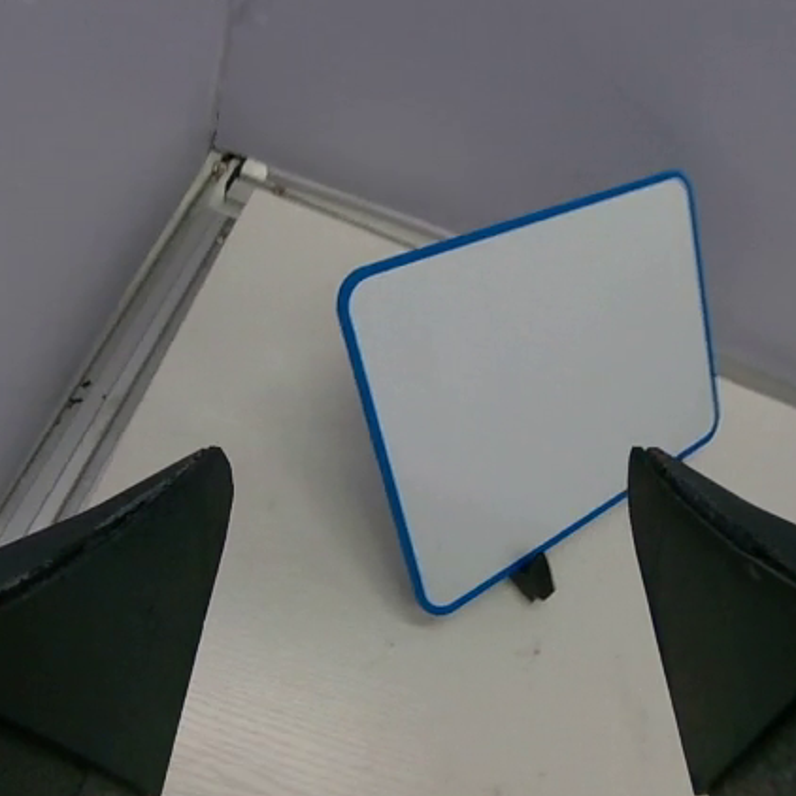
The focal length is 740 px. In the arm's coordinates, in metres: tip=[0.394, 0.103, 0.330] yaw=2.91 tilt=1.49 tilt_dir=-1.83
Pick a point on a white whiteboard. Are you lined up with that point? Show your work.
White whiteboard: pixel (529, 348)
Where the gripper would land if lowered vertically: (245, 719)
Offset right in the picture ≈ 0.125 m
Offset up in the picture ≈ 0.208 m
Picture right, in the arm's axes = (cos(yaw), sin(yaw)) = (cos(2.91), sin(2.91)) = (-0.973, 0.230)
Picture up, in the arm's axes = (-sin(yaw), cos(yaw)) = (-0.230, -0.973)
Move = offset right × picture right + offset up × picture up = 0.125 × (-0.973, 0.230) + 0.208 × (-0.230, -0.973) = (-0.169, -0.174) m
Goal = tip + move = (0.394, 0.103) + (-0.169, -0.174) = (0.225, -0.071) m
Length of the move = √((-0.169)² + (-0.174)²) = 0.243 m
Lined up (within 0.02 m)? 0.243 ≥ 0.02, so no
